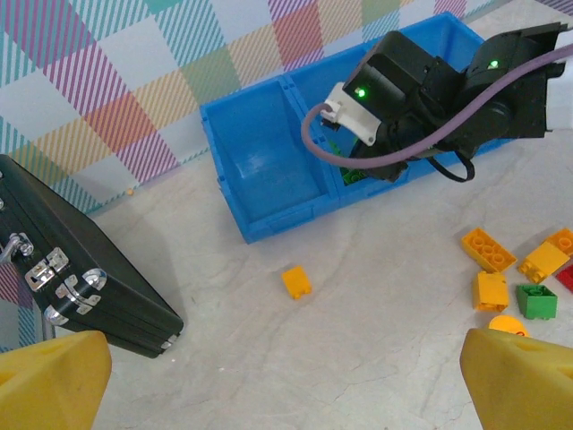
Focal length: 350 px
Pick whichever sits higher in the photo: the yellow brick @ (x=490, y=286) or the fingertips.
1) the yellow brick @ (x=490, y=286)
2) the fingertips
1)
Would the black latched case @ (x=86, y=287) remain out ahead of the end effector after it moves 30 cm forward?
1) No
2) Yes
1)
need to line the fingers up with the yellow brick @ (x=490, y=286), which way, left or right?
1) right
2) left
1)
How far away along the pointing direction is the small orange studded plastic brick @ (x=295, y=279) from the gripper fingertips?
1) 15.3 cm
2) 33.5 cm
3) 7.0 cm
2)
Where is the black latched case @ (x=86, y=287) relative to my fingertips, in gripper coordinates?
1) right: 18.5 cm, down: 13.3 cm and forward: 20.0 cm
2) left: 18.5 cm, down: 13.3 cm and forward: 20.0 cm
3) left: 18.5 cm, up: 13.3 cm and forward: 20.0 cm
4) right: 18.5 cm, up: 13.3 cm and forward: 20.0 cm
2)
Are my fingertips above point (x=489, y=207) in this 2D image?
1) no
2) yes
1)
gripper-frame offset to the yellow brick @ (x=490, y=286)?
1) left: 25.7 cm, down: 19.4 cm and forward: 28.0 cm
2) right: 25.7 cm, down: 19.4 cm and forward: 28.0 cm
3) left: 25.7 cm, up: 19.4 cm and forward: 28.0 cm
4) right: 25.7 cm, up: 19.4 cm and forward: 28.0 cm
2)
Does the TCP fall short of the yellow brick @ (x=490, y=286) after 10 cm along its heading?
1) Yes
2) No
1)
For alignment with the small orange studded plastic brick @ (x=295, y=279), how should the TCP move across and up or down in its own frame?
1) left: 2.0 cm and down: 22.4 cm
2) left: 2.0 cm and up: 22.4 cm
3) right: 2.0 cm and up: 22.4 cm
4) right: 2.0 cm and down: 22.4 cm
4)
